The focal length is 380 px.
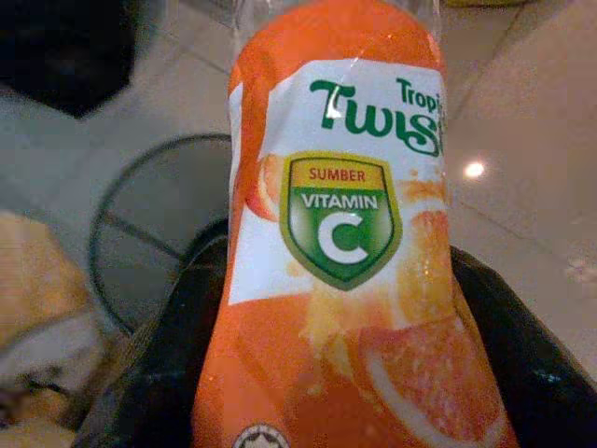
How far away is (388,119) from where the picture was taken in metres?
0.074

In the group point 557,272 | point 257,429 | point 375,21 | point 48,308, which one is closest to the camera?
point 257,429

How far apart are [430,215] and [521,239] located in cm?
67.4

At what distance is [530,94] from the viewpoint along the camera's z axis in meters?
0.708

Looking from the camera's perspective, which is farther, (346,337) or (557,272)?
(557,272)

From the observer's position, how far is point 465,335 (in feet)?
0.212

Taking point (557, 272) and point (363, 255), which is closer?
point (363, 255)

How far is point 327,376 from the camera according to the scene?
0.059 meters

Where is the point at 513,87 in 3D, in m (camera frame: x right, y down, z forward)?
(0.408, -0.251, 0.714)

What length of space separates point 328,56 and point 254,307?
50 millimetres

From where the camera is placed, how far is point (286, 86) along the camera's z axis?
0.074m

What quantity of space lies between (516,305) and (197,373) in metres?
0.059

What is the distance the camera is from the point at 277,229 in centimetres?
6.6

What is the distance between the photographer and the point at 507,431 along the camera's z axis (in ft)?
0.201

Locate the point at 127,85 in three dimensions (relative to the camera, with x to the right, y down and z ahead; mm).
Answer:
(-373, -292, 819)

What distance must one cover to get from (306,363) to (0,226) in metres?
0.347

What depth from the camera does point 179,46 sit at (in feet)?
2.689
